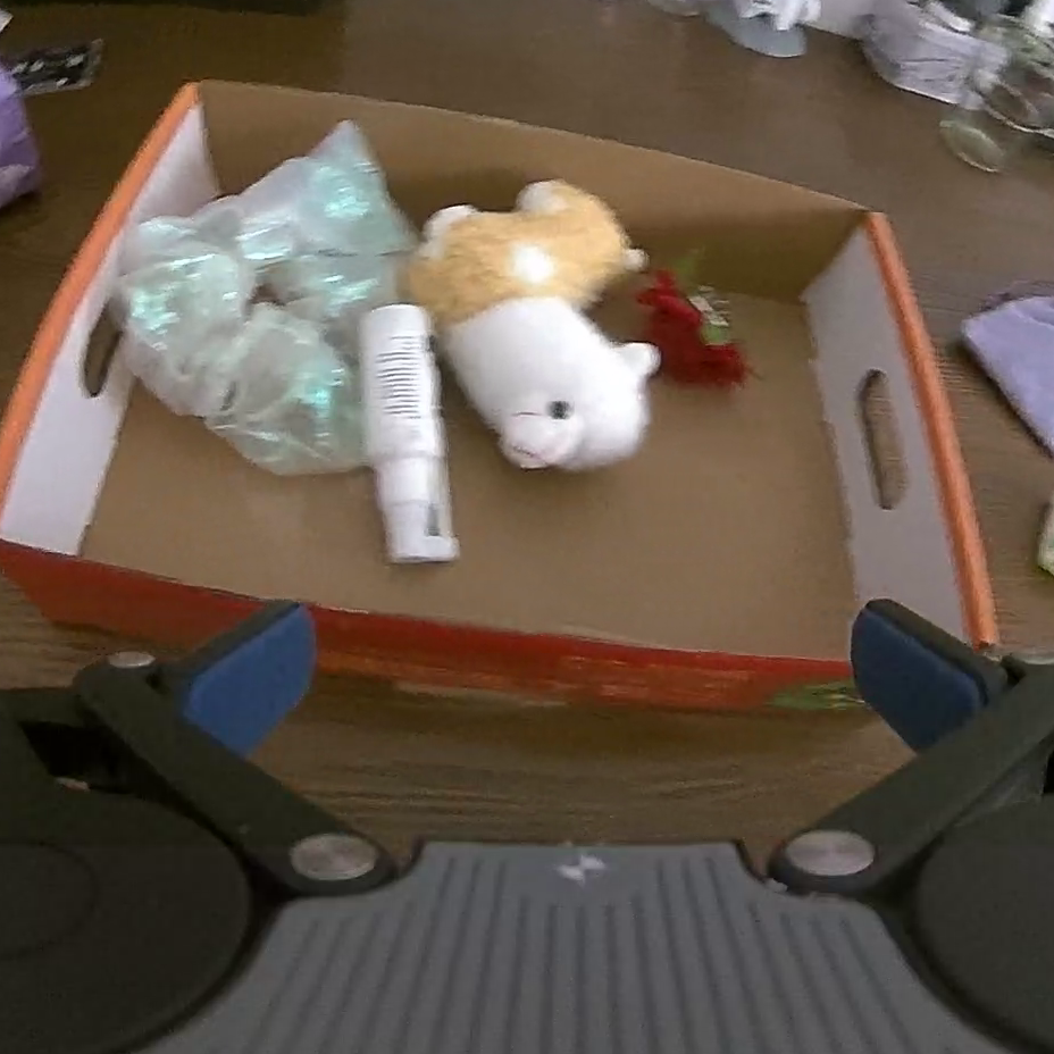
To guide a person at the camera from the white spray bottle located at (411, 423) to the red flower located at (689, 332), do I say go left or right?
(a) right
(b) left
(a) right
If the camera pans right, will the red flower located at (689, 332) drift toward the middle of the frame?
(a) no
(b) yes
(b) yes
